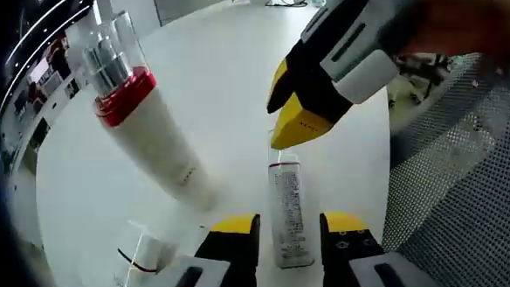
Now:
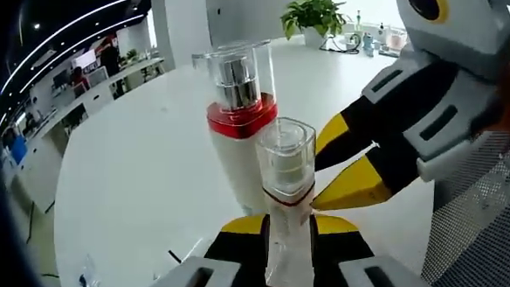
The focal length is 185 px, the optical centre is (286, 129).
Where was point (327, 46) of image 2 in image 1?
[272, 2]
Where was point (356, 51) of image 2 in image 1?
[304, 3]
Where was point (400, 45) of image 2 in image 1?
out of view
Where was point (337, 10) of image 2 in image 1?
out of view
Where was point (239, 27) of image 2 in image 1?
out of view
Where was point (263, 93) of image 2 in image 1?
[136, 67]
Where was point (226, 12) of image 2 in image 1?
out of view
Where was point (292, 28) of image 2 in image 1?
out of view
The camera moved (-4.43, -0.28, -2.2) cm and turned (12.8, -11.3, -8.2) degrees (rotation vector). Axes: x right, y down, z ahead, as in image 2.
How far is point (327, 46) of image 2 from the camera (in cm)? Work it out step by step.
In image 1: (272, 2)
Lens distortion: too large to triangulate
Depth by eye: about 94.6 cm
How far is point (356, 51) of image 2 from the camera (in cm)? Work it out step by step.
In image 1: (304, 3)
Lens distortion: too large to triangulate
Depth by eye: about 90.2 cm
